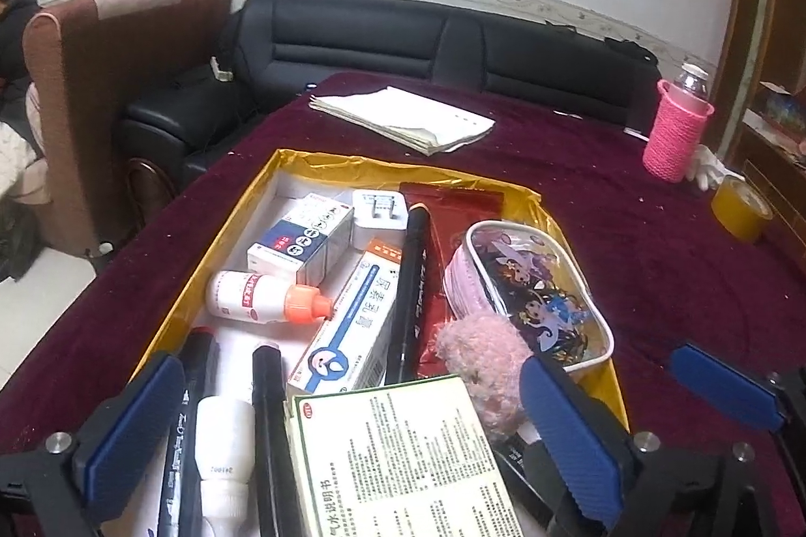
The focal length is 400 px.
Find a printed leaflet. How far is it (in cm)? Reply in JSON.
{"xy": [413, 504], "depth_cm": 11.3}
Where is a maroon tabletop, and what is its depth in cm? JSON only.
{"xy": [680, 269], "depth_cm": 30.9}
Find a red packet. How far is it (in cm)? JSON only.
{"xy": [452, 204], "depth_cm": 30.5}
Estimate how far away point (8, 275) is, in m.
1.175
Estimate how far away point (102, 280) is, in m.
0.237
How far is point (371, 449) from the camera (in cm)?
12.7
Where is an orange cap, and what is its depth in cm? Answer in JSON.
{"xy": [304, 304], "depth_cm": 20.5}
